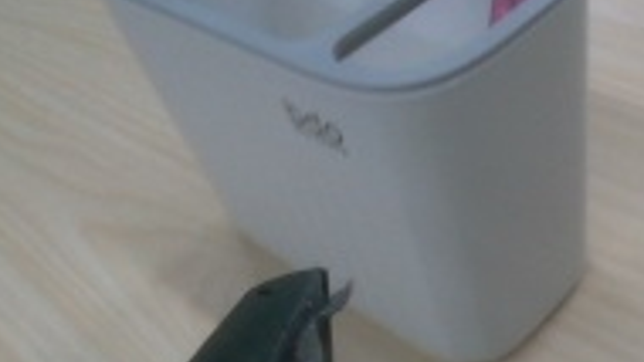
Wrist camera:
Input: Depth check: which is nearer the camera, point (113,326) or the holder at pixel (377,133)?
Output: The holder at pixel (377,133) is the nearer one.
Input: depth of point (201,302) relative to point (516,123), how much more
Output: It's 11.2cm farther away.
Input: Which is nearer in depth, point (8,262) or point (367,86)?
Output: Point (367,86) is in front.
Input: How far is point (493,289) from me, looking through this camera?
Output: Estimated at 20.5cm.
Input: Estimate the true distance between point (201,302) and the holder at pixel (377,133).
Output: Approximately 14.4cm.
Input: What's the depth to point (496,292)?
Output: Roughly 20.6cm.
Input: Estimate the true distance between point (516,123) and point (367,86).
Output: My estimate is 4.0cm.
